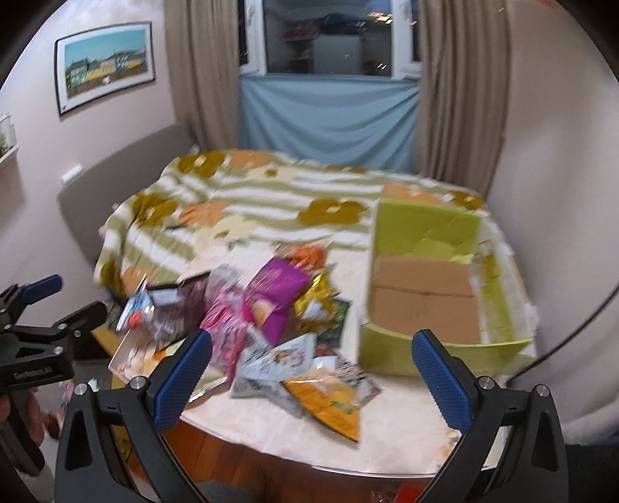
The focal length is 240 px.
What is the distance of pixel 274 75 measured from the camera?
1234mm

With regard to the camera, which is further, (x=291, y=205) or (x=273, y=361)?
(x=291, y=205)

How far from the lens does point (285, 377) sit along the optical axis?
27.0 centimetres

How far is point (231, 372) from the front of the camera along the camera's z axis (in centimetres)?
30.1

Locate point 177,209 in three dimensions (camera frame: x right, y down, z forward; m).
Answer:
(-0.653, -0.270, 1.011)

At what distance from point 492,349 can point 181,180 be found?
1412mm

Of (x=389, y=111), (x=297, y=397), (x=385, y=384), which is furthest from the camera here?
(x=389, y=111)

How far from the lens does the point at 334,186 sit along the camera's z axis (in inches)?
43.84

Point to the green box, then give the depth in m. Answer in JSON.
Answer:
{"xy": [426, 302], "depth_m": 0.400}

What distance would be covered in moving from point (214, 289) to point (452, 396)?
1.135ft

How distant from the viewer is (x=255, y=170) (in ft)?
4.060

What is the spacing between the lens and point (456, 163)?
125.5 centimetres

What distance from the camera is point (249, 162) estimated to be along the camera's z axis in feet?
4.299

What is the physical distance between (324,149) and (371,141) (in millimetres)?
338

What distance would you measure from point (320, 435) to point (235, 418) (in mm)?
121

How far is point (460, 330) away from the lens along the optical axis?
0.346 m

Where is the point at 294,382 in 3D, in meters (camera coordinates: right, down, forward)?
(-0.019, 0.132, 0.246)

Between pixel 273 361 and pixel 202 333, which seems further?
pixel 273 361
